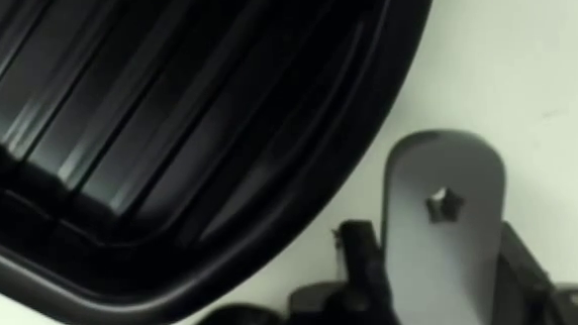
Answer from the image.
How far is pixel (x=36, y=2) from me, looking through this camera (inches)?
7.9in
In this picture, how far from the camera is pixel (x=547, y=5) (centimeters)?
22.6cm
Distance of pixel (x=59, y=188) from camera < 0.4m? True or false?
true
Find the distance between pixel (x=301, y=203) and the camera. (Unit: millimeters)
202mm
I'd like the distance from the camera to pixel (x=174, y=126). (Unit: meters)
0.218m
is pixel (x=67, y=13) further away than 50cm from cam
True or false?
false
